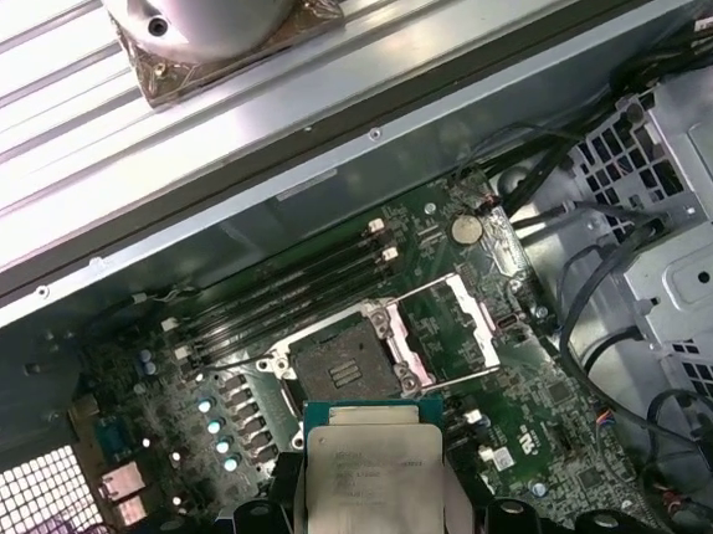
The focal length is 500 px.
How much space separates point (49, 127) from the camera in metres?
0.367

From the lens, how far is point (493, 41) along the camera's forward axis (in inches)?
7.47

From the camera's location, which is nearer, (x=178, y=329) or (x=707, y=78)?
(x=707, y=78)

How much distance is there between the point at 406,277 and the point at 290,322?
0.273 feet

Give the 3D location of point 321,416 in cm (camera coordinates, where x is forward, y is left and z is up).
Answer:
(15.4, 1.1, -4.7)

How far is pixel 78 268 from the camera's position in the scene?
0.595 ft

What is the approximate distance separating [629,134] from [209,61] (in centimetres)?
28.2

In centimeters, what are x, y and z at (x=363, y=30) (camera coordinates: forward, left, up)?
(37.5, -0.5, 17.8)

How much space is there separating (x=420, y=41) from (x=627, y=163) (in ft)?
0.570

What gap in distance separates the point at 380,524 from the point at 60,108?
1.238 feet

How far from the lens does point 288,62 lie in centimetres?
37.2

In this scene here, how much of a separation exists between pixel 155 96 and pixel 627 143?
31.5cm

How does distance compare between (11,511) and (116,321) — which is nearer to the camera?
(11,511)

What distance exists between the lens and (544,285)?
343mm

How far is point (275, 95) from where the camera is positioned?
0.369 meters

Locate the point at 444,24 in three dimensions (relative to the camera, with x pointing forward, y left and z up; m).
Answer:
(0.374, -0.065, 0.181)

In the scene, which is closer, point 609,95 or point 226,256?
point 226,256

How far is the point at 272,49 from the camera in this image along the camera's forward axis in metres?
0.363

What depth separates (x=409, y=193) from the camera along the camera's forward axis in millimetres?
337

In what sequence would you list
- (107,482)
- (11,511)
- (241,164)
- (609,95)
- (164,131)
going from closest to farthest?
1. (241,164)
2. (11,511)
3. (107,482)
4. (609,95)
5. (164,131)

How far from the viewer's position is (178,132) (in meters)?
0.366

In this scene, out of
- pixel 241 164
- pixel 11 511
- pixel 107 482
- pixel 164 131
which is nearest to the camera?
pixel 241 164

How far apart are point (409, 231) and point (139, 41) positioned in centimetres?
23.3
